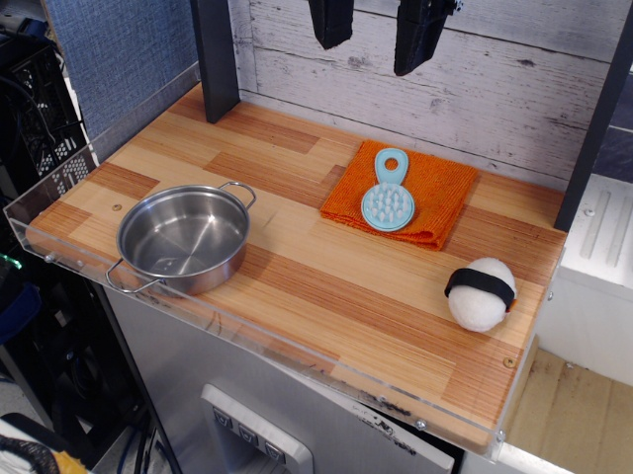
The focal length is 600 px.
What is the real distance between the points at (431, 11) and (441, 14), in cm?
0.6
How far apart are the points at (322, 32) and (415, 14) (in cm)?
6.9
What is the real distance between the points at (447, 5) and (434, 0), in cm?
0.8
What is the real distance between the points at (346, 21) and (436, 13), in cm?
7.6
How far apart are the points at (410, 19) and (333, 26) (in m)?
0.066
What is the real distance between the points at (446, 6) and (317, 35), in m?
0.087
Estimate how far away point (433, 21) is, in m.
0.317
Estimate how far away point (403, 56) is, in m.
0.326
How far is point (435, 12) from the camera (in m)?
0.308
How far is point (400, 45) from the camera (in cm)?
32.3
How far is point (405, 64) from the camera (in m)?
0.329
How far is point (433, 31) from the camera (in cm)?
33.1
